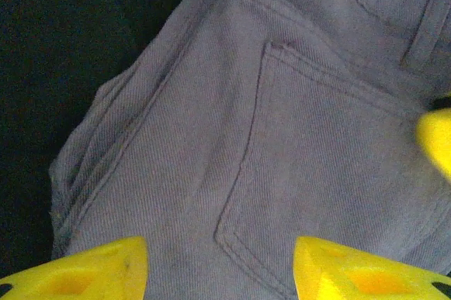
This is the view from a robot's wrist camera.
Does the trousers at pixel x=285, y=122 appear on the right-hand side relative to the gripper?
Yes

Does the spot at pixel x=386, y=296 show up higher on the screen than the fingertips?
No

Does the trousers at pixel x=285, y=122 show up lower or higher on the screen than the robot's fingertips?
Higher

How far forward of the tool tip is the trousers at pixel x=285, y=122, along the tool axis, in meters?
0.082 meters

